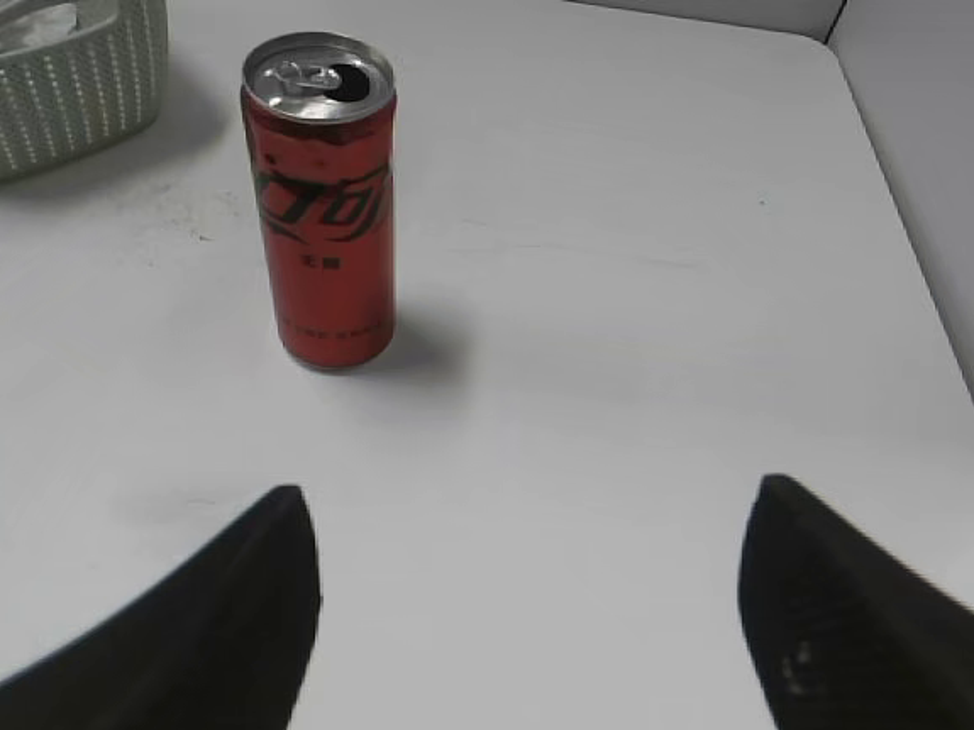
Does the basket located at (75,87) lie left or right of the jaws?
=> left
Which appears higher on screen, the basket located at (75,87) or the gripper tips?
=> the basket located at (75,87)
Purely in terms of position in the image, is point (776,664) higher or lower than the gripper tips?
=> lower
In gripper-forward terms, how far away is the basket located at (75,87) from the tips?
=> 0.367 metres
